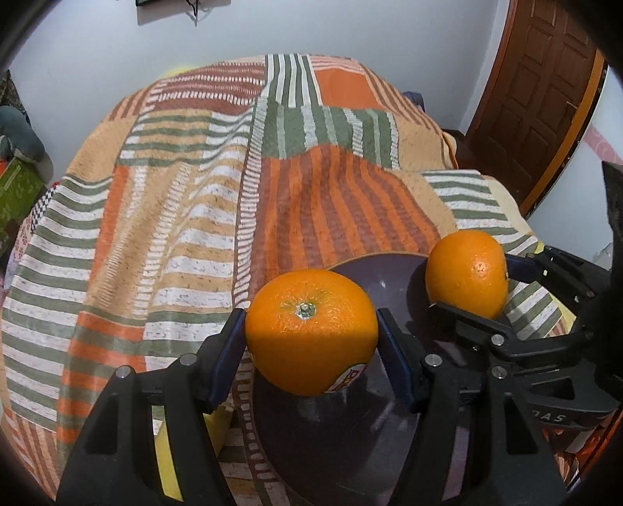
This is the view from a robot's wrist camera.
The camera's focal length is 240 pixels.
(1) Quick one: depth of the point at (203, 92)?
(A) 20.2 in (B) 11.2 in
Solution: B
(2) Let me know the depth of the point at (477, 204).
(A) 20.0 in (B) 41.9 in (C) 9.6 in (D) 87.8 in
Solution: C
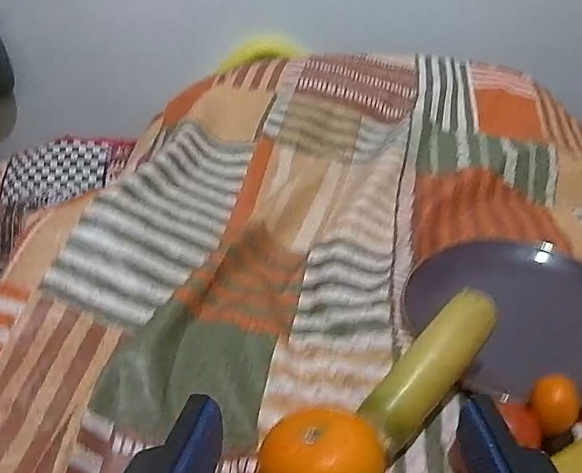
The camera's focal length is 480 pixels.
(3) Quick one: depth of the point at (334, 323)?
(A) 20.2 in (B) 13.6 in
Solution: B
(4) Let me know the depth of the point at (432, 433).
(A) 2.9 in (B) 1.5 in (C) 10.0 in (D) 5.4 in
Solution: C
